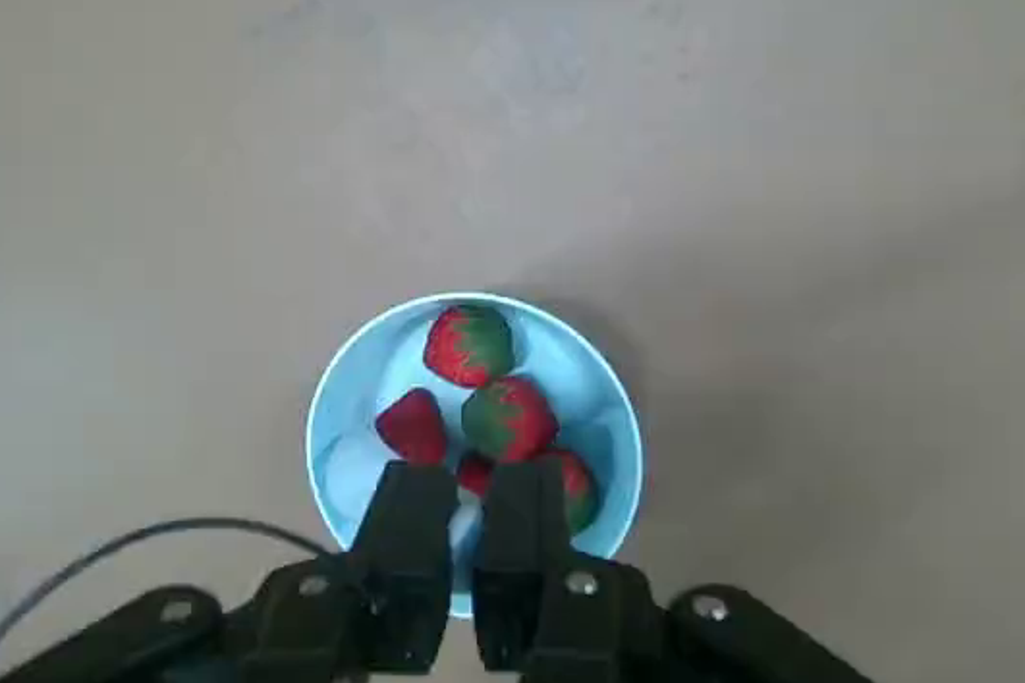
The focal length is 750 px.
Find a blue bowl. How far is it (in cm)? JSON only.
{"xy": [336, 408], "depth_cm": 27.6}
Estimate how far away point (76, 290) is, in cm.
32.0
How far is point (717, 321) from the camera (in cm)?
29.7
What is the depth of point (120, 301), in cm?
31.9
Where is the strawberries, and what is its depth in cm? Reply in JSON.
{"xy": [471, 344], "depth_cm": 26.8}
